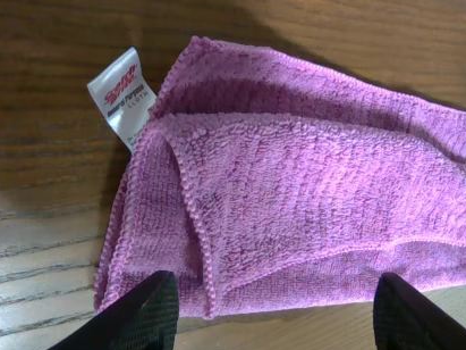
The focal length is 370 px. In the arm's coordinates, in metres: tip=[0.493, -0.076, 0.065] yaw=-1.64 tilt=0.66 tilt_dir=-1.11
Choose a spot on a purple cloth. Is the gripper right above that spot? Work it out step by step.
Purple cloth: at (311, 182)
Spot straight below the gripper: (188, 228)
Error right in the picture ≈ 0.056 m
Error up in the picture ≈ 0.014 m
Picture right, in the arm's axes = (cos(yaw), sin(yaw)) = (cos(-1.64), sin(-1.64)) = (-0.069, -0.998)
Picture up, in the arm's axes = (-sin(yaw), cos(yaw)) = (0.998, -0.069)
Move = error right × picture right + error up × picture up = 0.056 × (-0.069, -0.998) + 0.014 × (0.998, -0.069) = (0.010, -0.057) m
Target = tip + move = (0.493, -0.076) + (0.010, -0.057) = (0.503, -0.133) m
Distance to move = √(0.010² + (-0.057)²) = 0.058 m
Lined up (within 0.02 m)? 0.058 ≥ 0.02, so no
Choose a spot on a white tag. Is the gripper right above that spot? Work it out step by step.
White tag: at (123, 94)
Spot straight below the gripper: (188, 228)
Error right in the picture ≈ -0.019 m
Error up in the picture ≈ 0.051 m
Picture right, in the arm's axes = (cos(yaw), sin(yaw)) = (cos(-1.64), sin(-1.64)) = (-0.069, -0.998)
Picture up, in the arm's axes = (-sin(yaw), cos(yaw)) = (0.998, -0.069)
Move = error right × picture right + error up × picture up = -0.019 × (-0.069, -0.998) + 0.051 × (0.998, -0.069) = (0.052, 0.015) m
Target = tip + move = (0.493, -0.076) + (0.052, 0.015) = (0.545, -0.061) m
Distance to move = √(0.052² + 0.015²) = 0.054 m
Lined up (within 0.02 m)? 0.054 ≥ 0.02, so no
